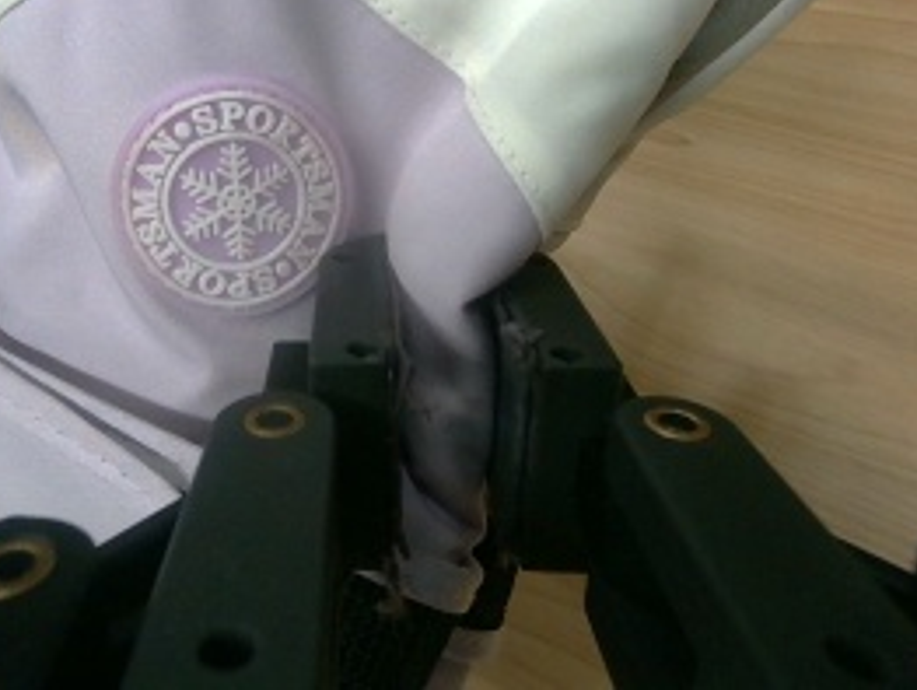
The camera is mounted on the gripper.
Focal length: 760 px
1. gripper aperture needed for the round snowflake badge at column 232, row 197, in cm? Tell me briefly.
The round snowflake badge at column 232, row 197 has a width of 2.6 cm.
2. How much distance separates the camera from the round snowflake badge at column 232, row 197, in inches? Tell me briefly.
The depth of the round snowflake badge at column 232, row 197 is 3.6 in.
